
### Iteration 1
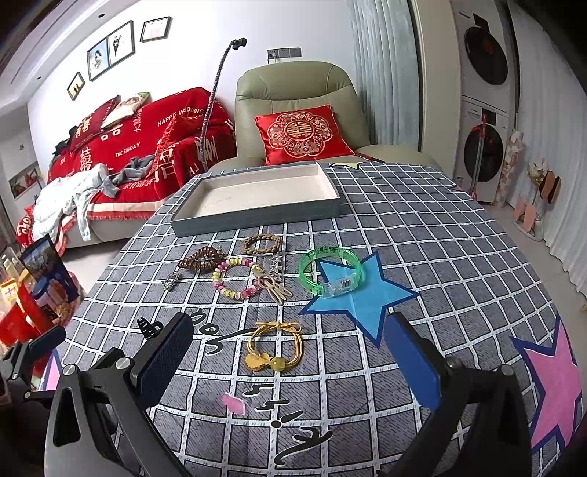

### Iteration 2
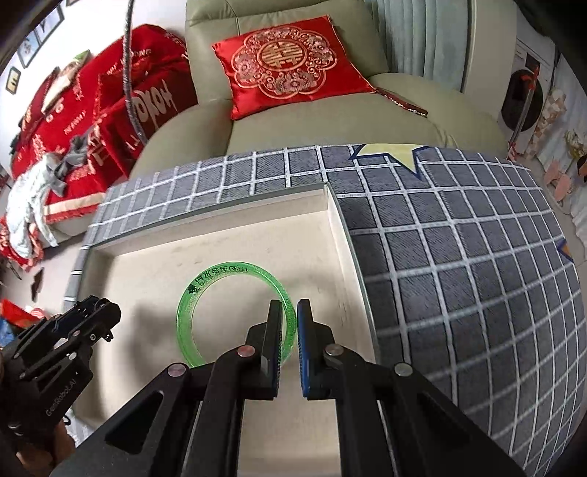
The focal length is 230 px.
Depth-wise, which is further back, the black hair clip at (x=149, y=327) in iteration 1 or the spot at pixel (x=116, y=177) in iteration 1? The spot at pixel (x=116, y=177) in iteration 1.

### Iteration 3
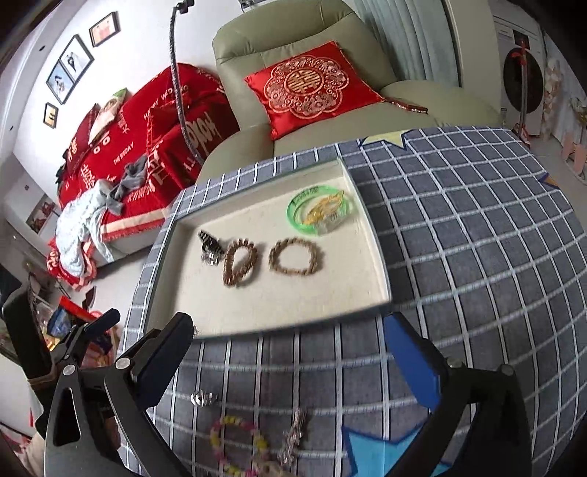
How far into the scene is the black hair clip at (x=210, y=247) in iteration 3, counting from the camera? 29.6 centimeters.
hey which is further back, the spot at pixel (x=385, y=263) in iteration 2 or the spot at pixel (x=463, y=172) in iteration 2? The spot at pixel (x=463, y=172) in iteration 2.
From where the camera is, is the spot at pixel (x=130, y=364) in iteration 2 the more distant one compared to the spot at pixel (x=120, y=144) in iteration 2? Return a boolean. False
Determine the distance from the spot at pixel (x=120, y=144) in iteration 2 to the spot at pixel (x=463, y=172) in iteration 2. 84.9 centimeters.
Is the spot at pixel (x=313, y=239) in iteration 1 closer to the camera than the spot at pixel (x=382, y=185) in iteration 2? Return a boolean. False
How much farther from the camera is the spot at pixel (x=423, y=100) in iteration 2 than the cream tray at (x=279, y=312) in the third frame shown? 19.6 centimeters.
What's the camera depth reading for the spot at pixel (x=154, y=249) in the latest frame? 39.4 centimeters.
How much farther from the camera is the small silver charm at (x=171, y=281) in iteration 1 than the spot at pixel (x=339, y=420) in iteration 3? 13.3 centimeters.
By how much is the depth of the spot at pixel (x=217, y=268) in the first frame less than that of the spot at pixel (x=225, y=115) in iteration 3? 81.2 centimeters.
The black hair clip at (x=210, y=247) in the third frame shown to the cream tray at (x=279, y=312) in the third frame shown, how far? 13.9 centimeters.
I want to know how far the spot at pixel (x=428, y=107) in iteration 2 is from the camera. 40.6 centimeters.
